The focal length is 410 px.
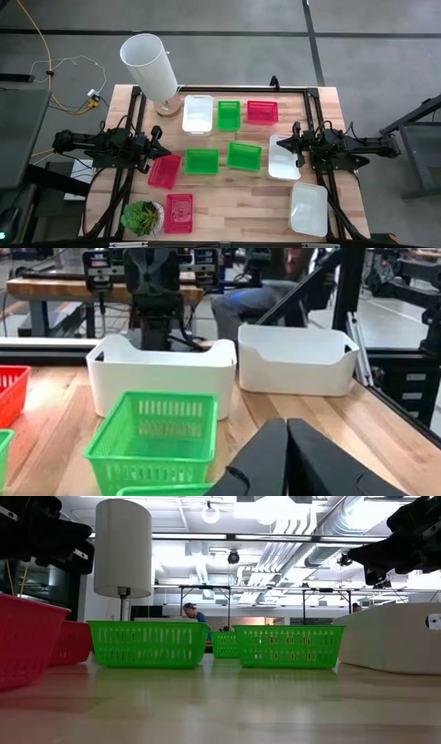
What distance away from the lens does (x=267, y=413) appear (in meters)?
0.606

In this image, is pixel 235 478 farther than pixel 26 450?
No

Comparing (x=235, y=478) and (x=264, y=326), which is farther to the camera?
(x=264, y=326)

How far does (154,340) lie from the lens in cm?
76.5

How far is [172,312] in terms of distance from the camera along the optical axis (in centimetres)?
72.8

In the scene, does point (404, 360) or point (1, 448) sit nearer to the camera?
point (1, 448)

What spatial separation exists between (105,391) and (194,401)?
133mm

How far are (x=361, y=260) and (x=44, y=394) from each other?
60.4cm

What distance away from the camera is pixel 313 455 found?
3.15 inches

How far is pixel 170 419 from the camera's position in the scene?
52.3 centimetres

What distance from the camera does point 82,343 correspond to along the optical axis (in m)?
0.838

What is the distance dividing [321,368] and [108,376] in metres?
0.330

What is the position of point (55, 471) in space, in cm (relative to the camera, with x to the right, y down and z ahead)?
(-17.7, 10.8, 45.5)

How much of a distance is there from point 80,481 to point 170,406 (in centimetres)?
13.7

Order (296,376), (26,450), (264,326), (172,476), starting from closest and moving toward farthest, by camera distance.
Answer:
1. (172,476)
2. (26,450)
3. (296,376)
4. (264,326)

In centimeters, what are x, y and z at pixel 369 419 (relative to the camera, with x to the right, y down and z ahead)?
(22.4, 7.1, 59.5)

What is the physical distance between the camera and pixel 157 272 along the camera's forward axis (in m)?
0.591

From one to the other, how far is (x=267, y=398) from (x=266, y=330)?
154mm

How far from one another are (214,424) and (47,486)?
0.181m

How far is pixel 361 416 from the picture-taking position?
605 mm

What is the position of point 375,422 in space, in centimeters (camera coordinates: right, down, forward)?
(23.0, 7.5, 58.6)

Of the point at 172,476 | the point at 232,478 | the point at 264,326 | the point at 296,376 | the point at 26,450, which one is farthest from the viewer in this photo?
the point at 264,326

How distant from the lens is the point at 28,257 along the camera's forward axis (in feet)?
15.270
